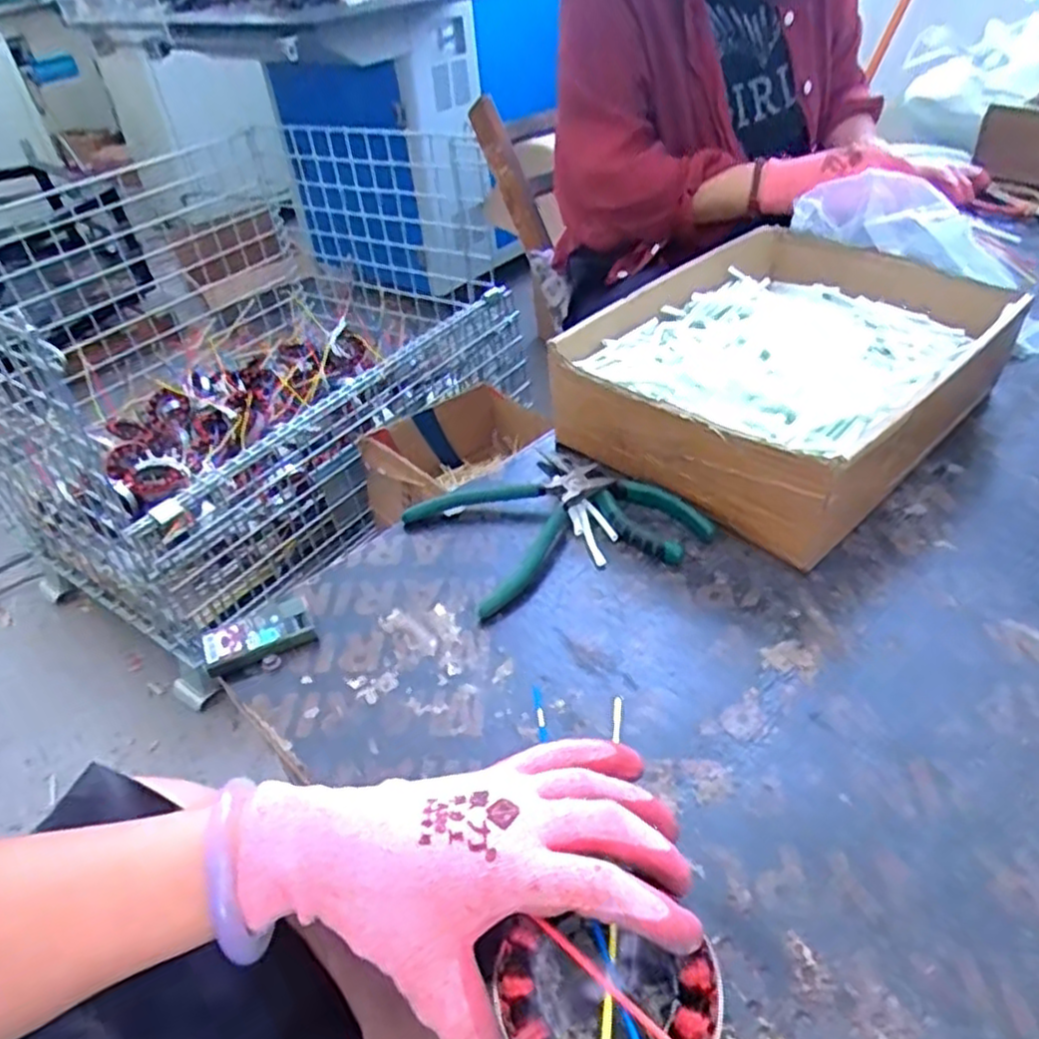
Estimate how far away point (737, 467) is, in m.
0.566
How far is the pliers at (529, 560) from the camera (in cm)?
53.2
